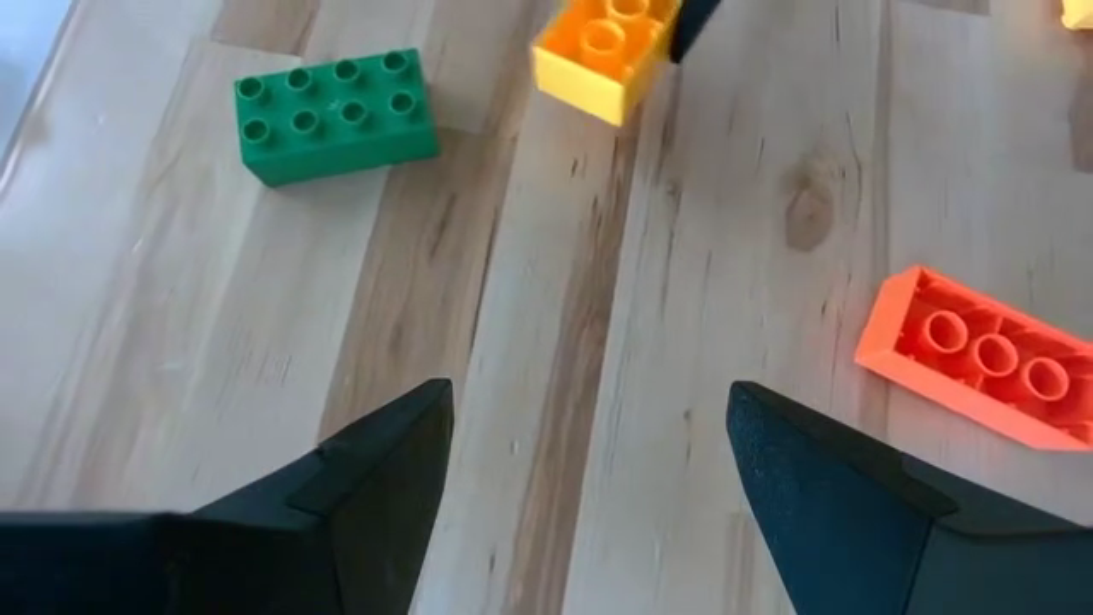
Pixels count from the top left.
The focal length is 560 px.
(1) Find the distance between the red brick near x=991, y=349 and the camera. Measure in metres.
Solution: 0.171
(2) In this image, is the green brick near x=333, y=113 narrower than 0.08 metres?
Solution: yes
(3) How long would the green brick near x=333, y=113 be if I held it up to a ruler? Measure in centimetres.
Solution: 6.3
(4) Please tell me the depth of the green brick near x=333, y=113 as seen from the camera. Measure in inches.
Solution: 7.2
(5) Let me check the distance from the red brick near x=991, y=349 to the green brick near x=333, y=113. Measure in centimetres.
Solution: 22.4
